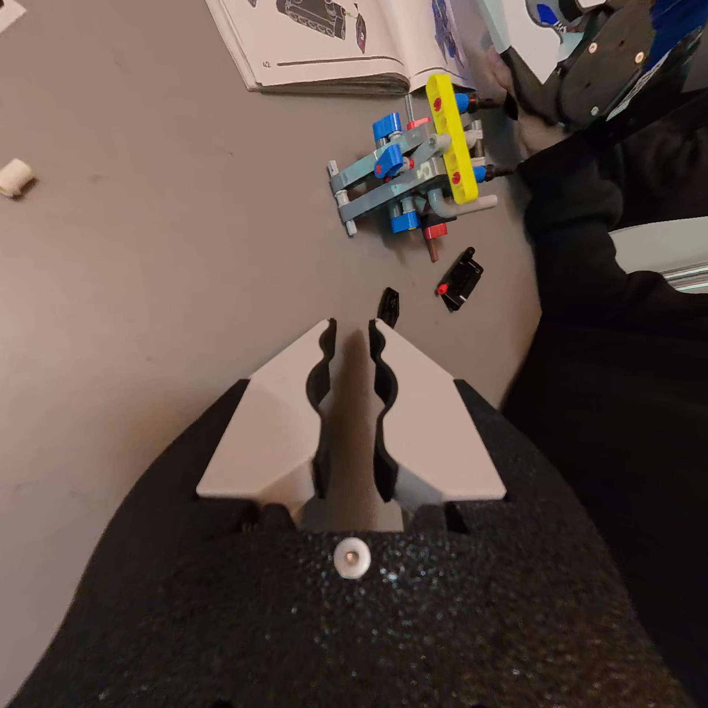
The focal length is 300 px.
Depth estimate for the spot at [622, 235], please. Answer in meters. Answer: 3.111
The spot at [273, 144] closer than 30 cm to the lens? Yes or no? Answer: yes
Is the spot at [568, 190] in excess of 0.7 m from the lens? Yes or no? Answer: no
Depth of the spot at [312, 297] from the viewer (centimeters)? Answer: 15.0
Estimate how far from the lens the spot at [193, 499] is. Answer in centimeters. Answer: 6.2
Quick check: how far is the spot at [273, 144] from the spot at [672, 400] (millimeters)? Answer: 315
